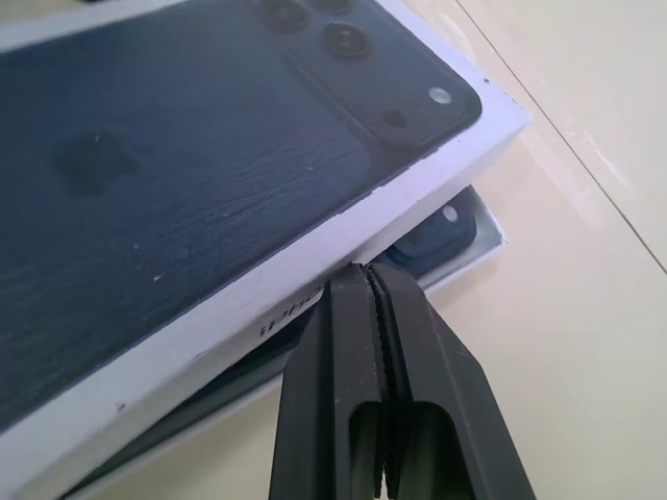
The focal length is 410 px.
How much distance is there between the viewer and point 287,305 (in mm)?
91

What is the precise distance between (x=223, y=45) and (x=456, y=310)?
0.412ft

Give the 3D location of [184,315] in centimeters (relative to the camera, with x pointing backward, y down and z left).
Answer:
(-8.1, 1.3, 2.8)

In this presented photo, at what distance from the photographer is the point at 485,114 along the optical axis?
12.3 centimetres

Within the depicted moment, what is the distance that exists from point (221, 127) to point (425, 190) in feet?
0.178

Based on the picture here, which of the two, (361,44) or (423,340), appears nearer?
(423,340)

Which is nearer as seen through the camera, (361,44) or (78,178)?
(78,178)

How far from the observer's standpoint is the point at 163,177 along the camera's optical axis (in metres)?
0.094

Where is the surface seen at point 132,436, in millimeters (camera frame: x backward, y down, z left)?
(-85, 39, 41)

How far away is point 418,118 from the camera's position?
0.116m

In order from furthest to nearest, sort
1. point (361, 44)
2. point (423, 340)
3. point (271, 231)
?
point (361, 44), point (271, 231), point (423, 340)

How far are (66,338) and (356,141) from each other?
79mm

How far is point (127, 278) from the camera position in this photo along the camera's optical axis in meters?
0.082

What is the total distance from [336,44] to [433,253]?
3.02 inches

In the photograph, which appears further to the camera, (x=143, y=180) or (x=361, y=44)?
(x=361, y=44)

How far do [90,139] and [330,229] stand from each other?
0.060m

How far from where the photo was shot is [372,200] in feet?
0.329

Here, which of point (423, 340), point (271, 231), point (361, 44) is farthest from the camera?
point (361, 44)

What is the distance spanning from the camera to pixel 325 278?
0.095 m

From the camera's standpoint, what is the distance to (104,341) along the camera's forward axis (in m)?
0.076

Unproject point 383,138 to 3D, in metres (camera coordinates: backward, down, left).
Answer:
(-0.110, -0.030, -0.015)

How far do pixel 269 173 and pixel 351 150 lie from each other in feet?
0.075

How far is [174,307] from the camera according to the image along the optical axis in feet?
0.265
